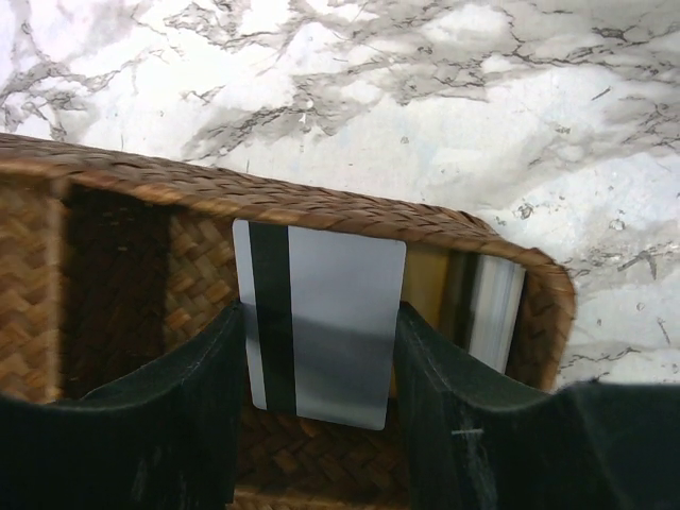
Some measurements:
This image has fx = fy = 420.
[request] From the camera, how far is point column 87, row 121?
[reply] Its depth is about 31.9 cm.
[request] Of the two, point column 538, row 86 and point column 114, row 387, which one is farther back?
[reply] Probably point column 538, row 86.
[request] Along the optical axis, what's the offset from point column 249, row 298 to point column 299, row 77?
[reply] 11.6 cm more distance.
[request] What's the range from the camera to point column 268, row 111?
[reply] About 26.3 cm from the camera.
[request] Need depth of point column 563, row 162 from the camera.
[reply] Roughly 20.6 cm from the viewpoint.
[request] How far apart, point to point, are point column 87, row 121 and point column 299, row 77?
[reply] About 18.2 cm.
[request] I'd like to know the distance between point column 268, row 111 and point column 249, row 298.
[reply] Approximately 16.4 cm.
